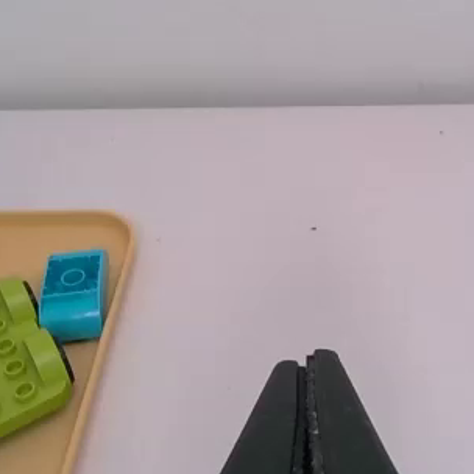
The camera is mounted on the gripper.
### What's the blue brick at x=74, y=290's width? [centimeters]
3.5

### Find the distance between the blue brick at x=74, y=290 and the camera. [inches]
13.1

